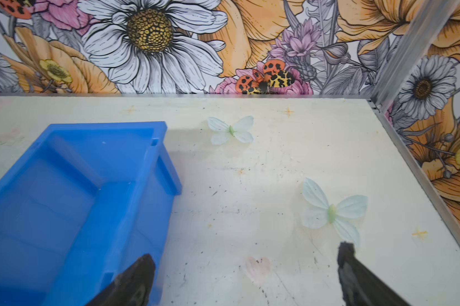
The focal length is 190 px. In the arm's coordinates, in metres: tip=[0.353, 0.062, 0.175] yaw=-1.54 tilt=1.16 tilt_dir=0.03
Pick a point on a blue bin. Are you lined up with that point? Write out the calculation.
Blue bin: pixel (77, 207)
Going straight down, the gripper lands at: (245, 295)
Gap right in the picture ≈ -0.243 m
Gap up in the picture ≈ 0.101 m
Picture right, in the arm's axes = (cos(yaw), sin(yaw)) = (cos(-1.54), sin(-1.54)) = (0.031, -1.000)
Picture up, in the arm's axes = (-sin(yaw), cos(yaw)) = (1.000, 0.031)
Move = gap right * picture right + gap up * picture up = -0.243 * (0.031, -1.000) + 0.101 * (1.000, 0.031) = (0.093, 0.246) m
Goal = tip + move = (0.353, 0.062) + (0.093, 0.246) = (0.446, 0.308) m
Distance to move = sqrt(0.093^2 + 0.246^2) = 0.263 m
Lined up (within 0.02 m)? 0.263 >= 0.02, so no
